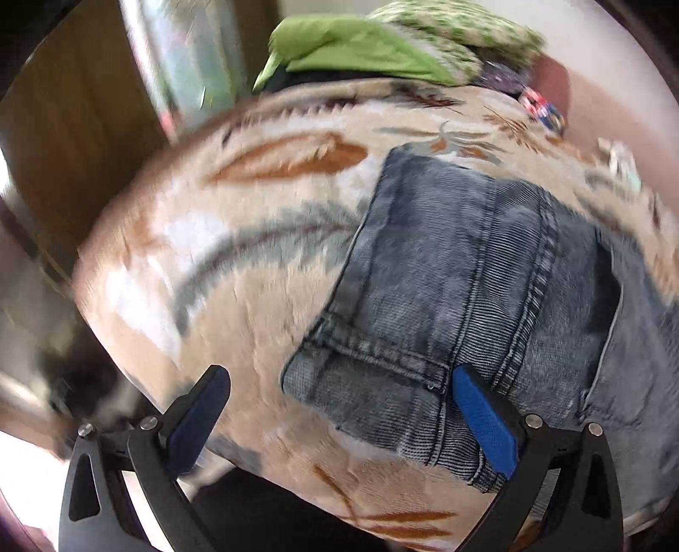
[request] what depth is the pants located at (467, 276) at
Answer in cm. No need to be exact. Digits only.
[reply] 11
[request] What's the distance to the point at (349, 207) from the camera position, in cm? No need to be exact. Digits only.
[reply] 18
[request] Determine whether the point at (188, 145) is positioned at a distance of less than 20 cm from the camera. Yes or no?
[reply] no
[request] Report the depth value at the point at (475, 161). Answer in cm. No need to be exact. Digits only.
[reply] 20
[request] please estimate depth for the point at (414, 306)
Answer in cm. No need to be exact. Digits only.
[reply] 11
[request] Given 50 cm, is the point at (363, 143) nearer the camera than that? Yes or no?
[reply] yes
